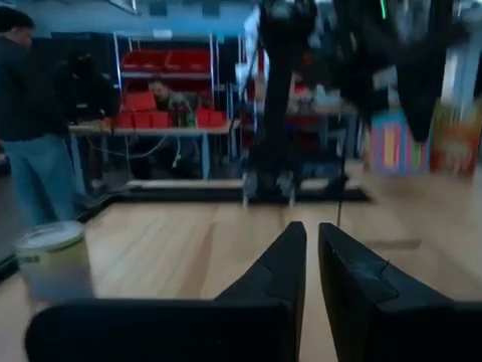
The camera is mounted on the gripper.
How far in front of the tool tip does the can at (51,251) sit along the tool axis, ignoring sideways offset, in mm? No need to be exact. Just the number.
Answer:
204
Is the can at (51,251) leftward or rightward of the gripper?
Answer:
left
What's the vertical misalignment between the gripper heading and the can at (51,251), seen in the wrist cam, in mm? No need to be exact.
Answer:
down: 131
